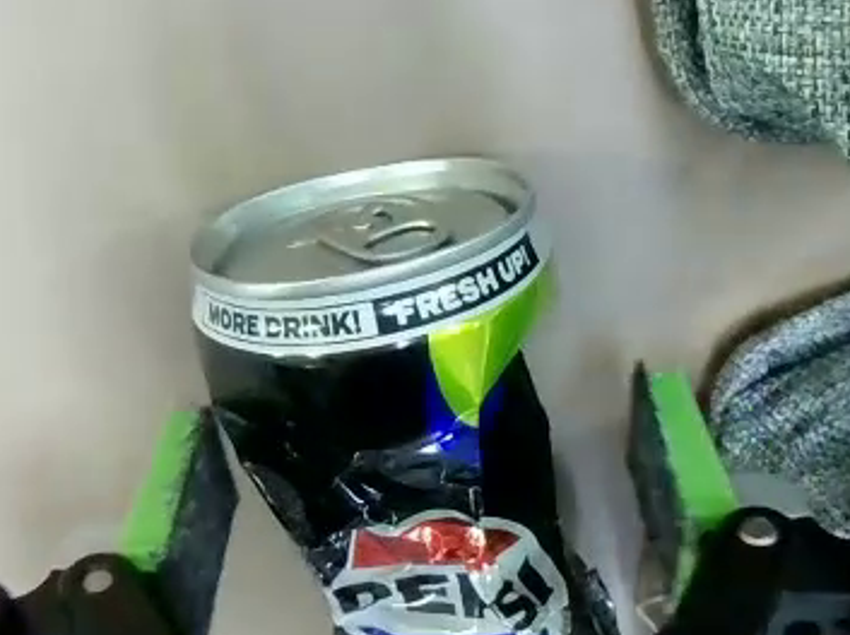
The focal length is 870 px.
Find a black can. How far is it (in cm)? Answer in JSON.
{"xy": [384, 446], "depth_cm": 11.7}
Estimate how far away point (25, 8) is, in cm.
14.1
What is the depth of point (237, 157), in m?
0.153
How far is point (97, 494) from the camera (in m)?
0.170
